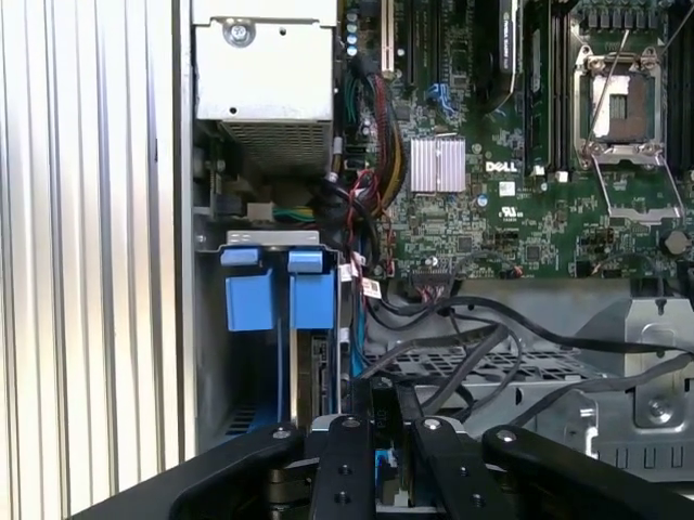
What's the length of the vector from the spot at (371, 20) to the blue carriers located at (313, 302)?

Approximately 25.3 cm.

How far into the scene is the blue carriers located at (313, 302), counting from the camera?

Its depth is about 20.8 cm.

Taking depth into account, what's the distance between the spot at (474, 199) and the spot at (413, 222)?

Around 5.5 cm, point to point.

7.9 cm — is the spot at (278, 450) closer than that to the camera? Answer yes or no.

No.

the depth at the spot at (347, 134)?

It's 34.1 cm away.

